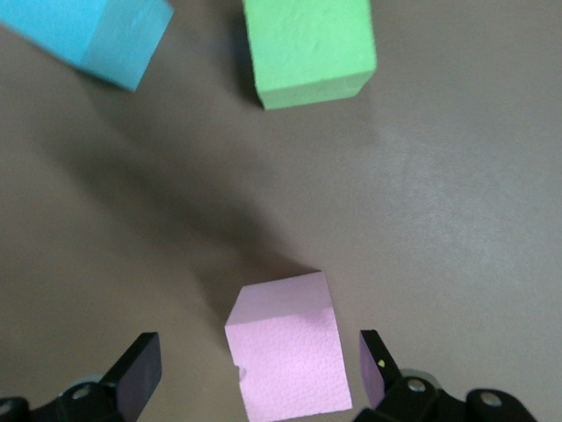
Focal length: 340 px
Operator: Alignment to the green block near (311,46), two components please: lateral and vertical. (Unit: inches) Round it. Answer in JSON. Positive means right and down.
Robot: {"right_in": 1, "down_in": -5}
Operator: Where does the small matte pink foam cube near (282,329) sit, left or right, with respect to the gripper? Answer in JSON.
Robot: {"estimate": "right"}
